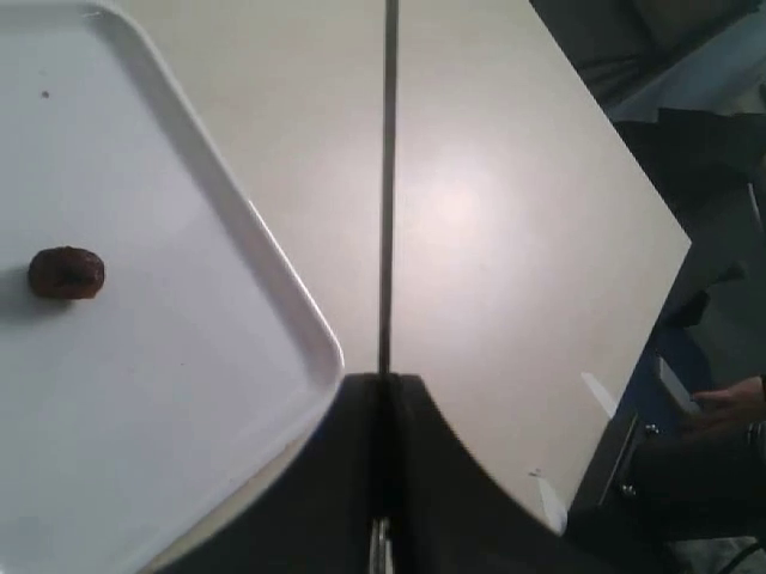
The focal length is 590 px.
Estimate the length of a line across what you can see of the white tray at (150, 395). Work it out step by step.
True span ≈ 23.8 cm
Edge pixels: (171, 79), (171, 542)
Span in pixels = 542 - 79 = 463 px
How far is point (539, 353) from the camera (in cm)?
46.7
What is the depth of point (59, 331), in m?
0.25
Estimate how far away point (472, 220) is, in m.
0.49
